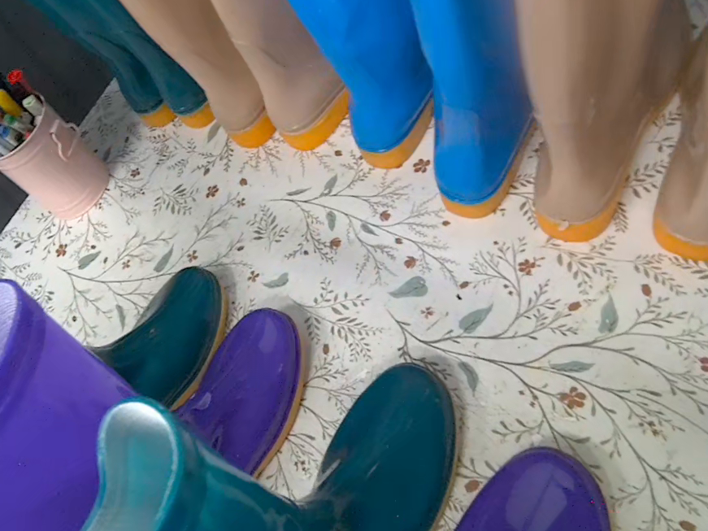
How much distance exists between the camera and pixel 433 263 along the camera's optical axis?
0.490 m

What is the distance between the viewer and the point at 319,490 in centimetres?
34.6

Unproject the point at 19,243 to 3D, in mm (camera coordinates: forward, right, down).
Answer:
(669, -433, -26)

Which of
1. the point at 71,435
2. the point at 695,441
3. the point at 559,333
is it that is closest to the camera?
the point at 71,435

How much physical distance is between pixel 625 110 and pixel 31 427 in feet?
1.325

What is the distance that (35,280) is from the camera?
631mm

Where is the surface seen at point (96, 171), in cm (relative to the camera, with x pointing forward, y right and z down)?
(65.2, -32.1, -10.8)

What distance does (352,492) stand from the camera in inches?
13.66

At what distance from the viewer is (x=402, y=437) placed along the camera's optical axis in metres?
0.378

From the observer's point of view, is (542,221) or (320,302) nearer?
(542,221)

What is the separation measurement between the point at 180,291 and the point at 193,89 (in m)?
0.243

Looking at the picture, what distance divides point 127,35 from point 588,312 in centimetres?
49.2

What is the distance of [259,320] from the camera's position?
18.34 inches

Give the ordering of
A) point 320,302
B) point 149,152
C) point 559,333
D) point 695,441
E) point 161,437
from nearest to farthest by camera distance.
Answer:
point 161,437 → point 695,441 → point 559,333 → point 320,302 → point 149,152

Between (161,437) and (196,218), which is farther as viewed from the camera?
(196,218)

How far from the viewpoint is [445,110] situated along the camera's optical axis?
383 millimetres

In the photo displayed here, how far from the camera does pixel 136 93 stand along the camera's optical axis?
0.643m

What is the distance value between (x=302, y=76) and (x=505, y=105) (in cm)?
21.4

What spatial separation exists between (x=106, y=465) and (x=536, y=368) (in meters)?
0.333

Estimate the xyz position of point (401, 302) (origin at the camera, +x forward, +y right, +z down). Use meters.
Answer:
(0.482, 0.038, 0.031)

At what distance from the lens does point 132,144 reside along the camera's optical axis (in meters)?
0.693

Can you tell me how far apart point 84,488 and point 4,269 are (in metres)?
0.508

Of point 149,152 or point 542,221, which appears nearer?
point 542,221
